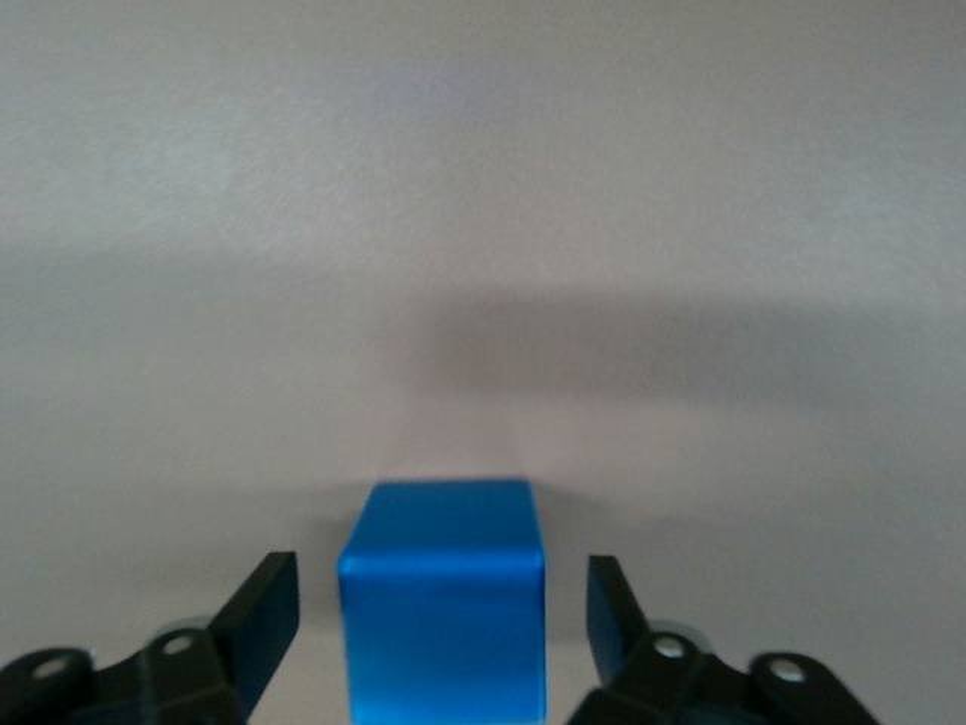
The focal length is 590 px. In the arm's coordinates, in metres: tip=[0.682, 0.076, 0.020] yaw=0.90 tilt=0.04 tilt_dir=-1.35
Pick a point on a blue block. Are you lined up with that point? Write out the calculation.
Blue block: pixel (441, 606)
Where the gripper would land: (448, 577)
Offset right in the image ≈ 0.000 m
Offset up in the image ≈ 0.005 m (as if seen from straight overhead; perspective puts the point's pixel below the landing spot)
Image right, in the arm's axes = (cos(yaw), sin(yaw)) = (cos(0.90), sin(0.90)) = (0.622, 0.783)
Image up, in the arm's axes = (-sin(yaw), cos(yaw)) = (-0.783, 0.622)
Move = offset right × image right + offset up × image up = 0.000 × (0.622, 0.783) + 0.005 × (-0.783, 0.622) = (-0.004, 0.003) m
New position = tip + move = (0.682, 0.076) + (-0.004, 0.003) = (0.678, 0.079) m
Length of the move = √((-0.004)² + 0.003²) = 0.005 m
Lined up (within 0.02 m)? 0.005 < 0.02, so yes
